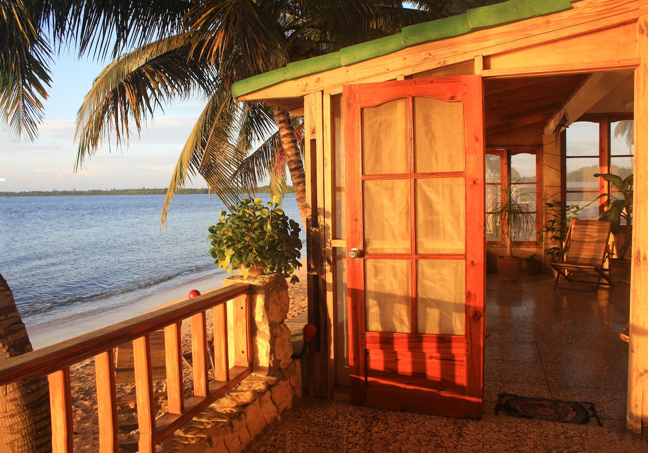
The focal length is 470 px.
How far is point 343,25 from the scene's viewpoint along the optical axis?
6.78 meters

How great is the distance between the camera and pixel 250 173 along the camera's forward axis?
910cm

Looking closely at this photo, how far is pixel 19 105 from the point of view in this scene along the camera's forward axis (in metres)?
5.77

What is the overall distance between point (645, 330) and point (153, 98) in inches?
262

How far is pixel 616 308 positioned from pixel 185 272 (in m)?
15.2

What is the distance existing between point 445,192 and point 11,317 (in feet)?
9.78

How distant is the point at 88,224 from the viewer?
1521 inches

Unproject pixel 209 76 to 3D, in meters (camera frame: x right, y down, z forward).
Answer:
(-1.83, -2.40, 7.59)

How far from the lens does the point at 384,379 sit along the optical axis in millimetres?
3113

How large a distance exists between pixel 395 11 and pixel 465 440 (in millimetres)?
6262

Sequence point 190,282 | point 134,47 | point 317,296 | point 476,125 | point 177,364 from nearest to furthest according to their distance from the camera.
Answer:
1. point 177,364
2. point 476,125
3. point 317,296
4. point 134,47
5. point 190,282

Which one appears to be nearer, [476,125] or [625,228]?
[476,125]

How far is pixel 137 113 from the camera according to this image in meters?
6.86

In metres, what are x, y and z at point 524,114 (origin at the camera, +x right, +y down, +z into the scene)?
(2.80, -1.57, 6.64)

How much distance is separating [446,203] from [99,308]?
1174 cm

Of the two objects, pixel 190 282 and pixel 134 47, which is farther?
pixel 190 282

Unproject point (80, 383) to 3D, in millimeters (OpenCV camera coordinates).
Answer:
(-2994, 1926, 5832)

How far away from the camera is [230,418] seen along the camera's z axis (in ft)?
8.51

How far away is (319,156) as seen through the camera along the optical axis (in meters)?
3.25

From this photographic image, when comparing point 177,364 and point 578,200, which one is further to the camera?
point 578,200

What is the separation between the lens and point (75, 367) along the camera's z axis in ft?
21.0

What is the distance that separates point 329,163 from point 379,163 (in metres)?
0.38

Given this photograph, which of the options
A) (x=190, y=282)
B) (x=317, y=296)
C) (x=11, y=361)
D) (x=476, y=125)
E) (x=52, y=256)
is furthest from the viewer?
(x=52, y=256)
